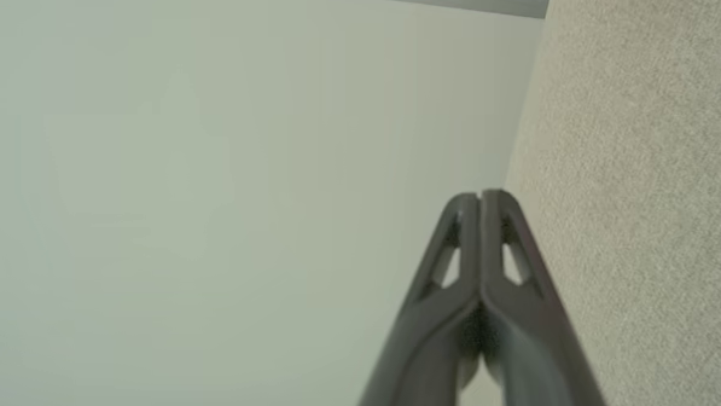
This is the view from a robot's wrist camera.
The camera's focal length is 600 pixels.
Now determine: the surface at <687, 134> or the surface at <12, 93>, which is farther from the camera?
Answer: The surface at <12, 93>
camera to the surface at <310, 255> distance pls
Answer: About 41.6 inches
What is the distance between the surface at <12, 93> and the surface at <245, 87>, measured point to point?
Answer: About 12.4 inches
